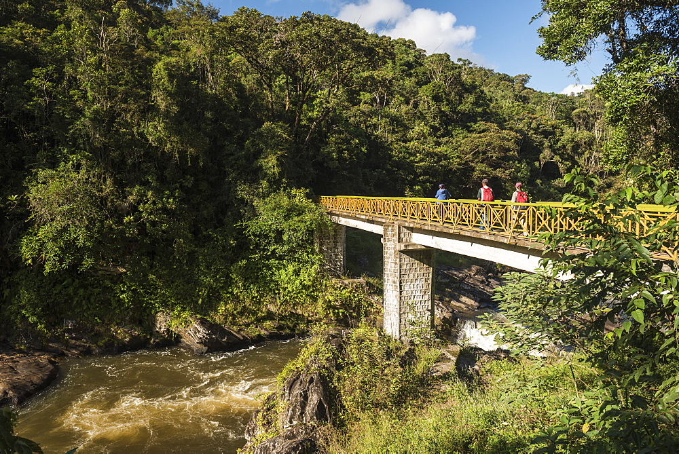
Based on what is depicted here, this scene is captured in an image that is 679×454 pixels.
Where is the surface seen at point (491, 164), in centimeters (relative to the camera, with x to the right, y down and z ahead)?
(1615, -665, 3838)

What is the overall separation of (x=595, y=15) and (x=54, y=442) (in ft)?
61.8

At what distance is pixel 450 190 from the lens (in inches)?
1449

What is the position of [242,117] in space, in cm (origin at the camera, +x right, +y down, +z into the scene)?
(-584, -660, 2177)

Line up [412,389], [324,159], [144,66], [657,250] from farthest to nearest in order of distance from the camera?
[324,159], [144,66], [412,389], [657,250]

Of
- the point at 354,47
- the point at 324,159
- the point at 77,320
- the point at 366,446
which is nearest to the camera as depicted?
the point at 366,446

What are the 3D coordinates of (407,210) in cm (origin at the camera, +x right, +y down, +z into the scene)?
(252, -63, 1343)

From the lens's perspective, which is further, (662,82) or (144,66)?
(144,66)

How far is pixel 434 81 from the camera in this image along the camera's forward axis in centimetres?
4656

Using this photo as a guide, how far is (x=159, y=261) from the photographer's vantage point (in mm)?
17125

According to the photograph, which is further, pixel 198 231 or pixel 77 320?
pixel 198 231

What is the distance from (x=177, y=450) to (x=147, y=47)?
20.4 meters

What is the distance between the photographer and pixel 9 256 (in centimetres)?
1499

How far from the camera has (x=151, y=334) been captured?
15.3 meters

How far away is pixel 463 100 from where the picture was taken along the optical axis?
4638cm

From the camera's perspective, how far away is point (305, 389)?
9523 millimetres

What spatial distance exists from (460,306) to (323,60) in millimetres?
16580

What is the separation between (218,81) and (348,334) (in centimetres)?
1558

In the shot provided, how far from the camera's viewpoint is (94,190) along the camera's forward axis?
48.6 feet

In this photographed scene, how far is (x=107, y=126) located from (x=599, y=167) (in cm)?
4829

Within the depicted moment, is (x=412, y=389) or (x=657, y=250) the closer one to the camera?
(x=657, y=250)

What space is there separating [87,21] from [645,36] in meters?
22.9

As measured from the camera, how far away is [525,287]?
22.9 feet
